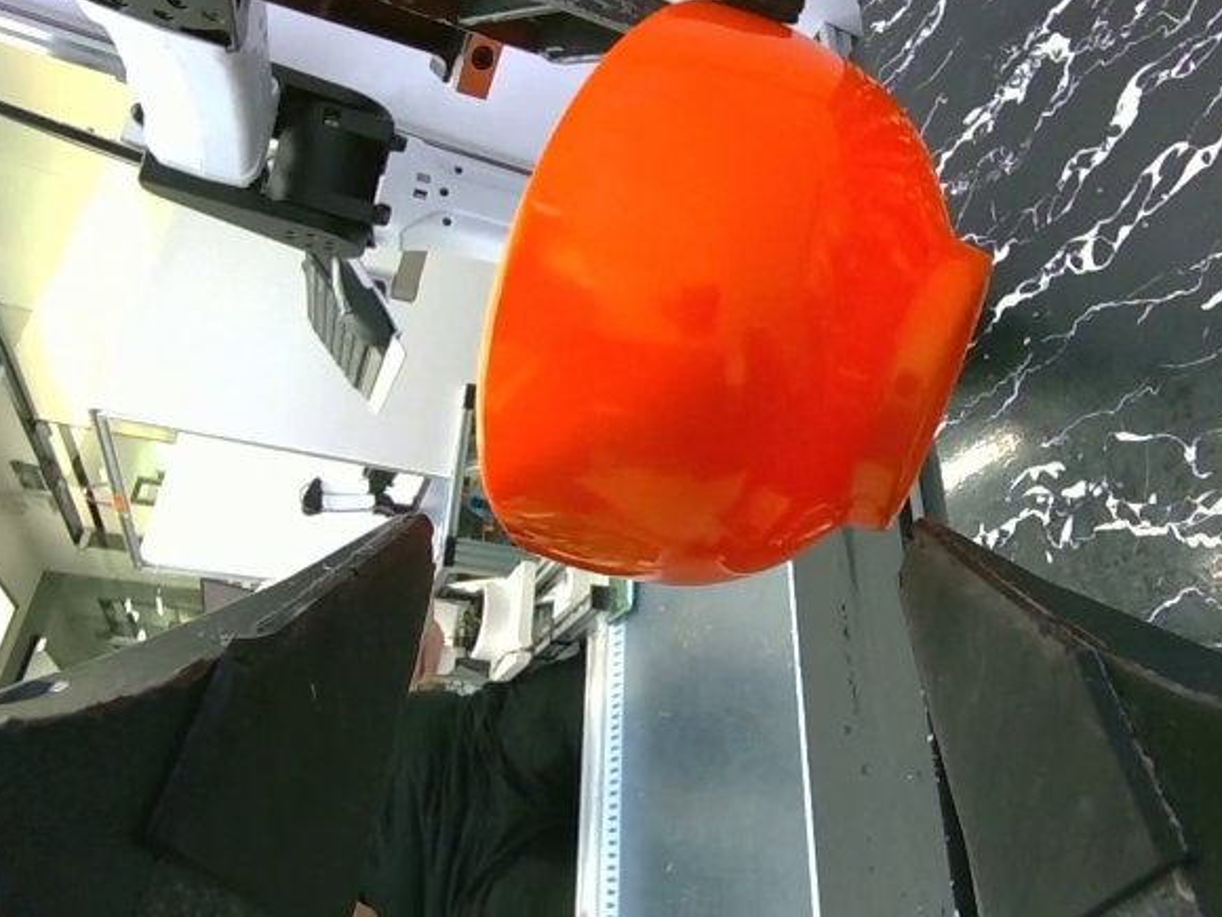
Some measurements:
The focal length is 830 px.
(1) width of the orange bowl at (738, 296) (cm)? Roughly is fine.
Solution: 7 cm
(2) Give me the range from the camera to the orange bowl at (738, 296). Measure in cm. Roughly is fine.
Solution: 11 cm
